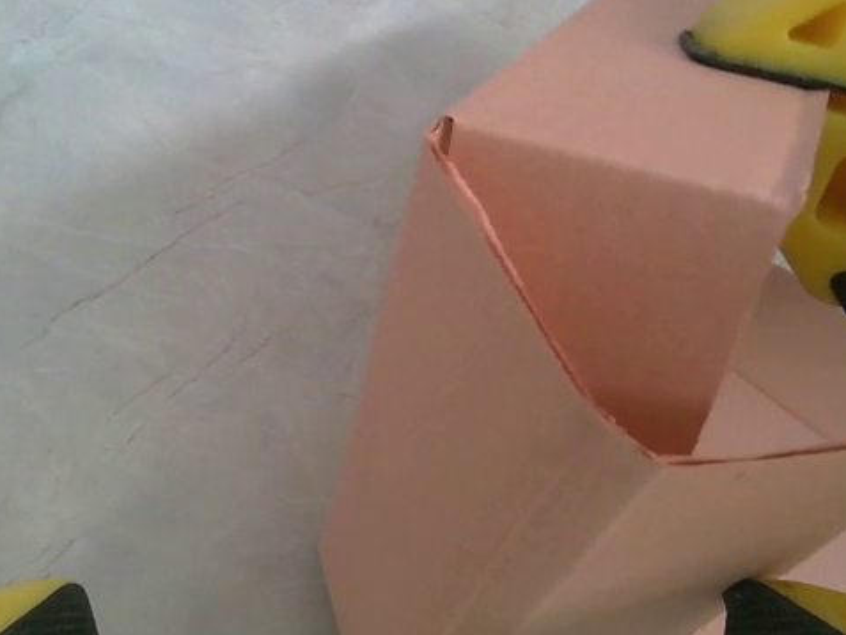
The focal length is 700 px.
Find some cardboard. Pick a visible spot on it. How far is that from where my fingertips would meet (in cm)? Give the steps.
Where the fingertips would meet: pixel (412, 618), depth ≈ 9.3 cm
Cardboard: pixel (532, 534), depth ≈ 7.5 cm
Ahead = object depth - fingertip depth = 7.5 - 9.3 = -1.8 cm
Right of the fingertips ≈ 1.3 cm
Down from the fingertips ≈ -1.6 cm
Total distance = sqrt(ahead^2 + right^2 + down^2) = sqrt((-1.8)^2 + 1.3^2 + (-1.6)^2) = 2.7 cm
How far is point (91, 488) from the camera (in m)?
0.14
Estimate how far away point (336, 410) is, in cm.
17.6
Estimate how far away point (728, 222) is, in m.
0.07
